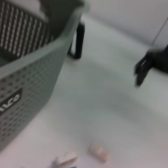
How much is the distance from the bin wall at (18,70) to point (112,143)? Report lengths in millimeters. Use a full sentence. The Euclidean distance from the bin wall at (18,70) to point (112,143) measures 235 mm.
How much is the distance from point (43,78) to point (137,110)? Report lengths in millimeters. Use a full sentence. The Euclidean distance from point (43,78) to point (137,110) measures 257 mm.
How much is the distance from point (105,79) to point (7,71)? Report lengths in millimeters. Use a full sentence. The Euclidean distance from point (105,79) to point (7,71) measures 362 mm.
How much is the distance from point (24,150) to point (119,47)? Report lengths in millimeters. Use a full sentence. The Euclidean distance from point (24,150) to point (119,47) measures 507 mm.
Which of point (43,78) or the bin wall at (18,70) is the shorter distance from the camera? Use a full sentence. Depth-wise, of point (43,78) and the bin wall at (18,70), the nearer is the bin wall at (18,70).
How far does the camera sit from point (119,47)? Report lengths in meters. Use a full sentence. Point (119,47) is at a depth of 0.717 m.
